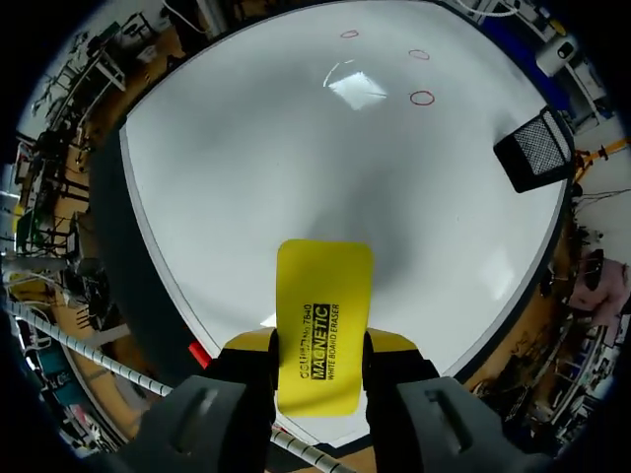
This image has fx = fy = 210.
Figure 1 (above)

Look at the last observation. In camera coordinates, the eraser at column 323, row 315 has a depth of 9.1 cm.
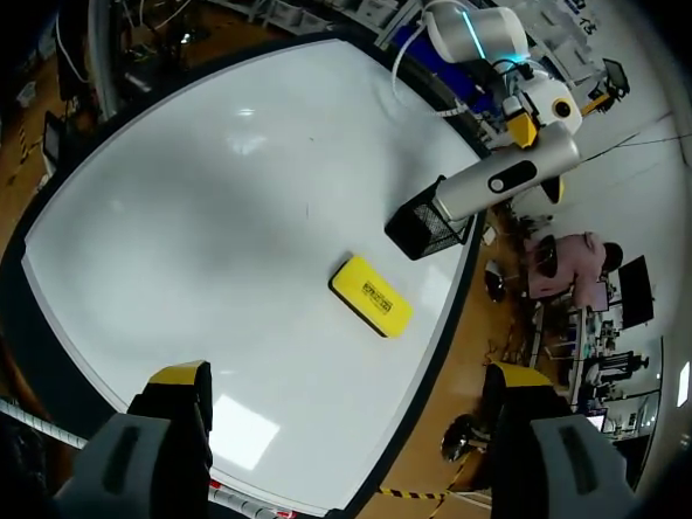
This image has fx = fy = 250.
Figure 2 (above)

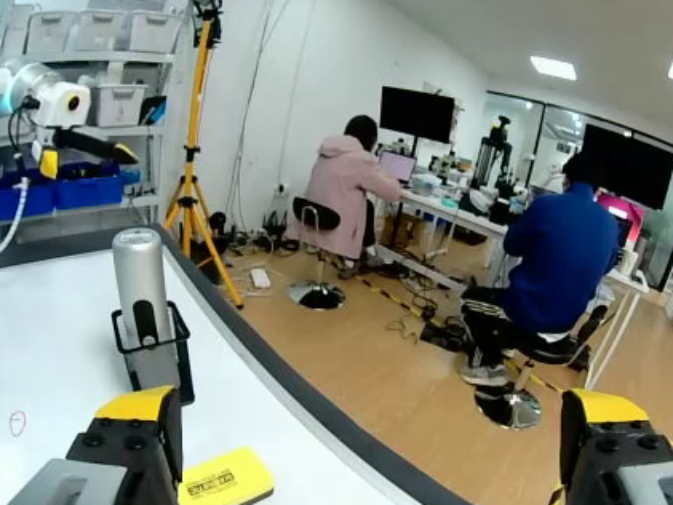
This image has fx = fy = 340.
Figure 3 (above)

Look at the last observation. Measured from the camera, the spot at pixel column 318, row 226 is 181.1 cm away.
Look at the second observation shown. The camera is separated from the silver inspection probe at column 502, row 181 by 20.3 cm.
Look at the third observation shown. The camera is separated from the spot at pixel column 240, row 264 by 245.0 cm.
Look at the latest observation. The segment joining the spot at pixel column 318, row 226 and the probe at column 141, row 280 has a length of 154.5 cm.
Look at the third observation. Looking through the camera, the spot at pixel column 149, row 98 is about 164.8 cm away.
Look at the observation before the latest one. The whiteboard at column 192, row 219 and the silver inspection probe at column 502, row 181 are 33.9 cm apart.
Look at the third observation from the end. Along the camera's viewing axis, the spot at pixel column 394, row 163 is 17.6 cm out.
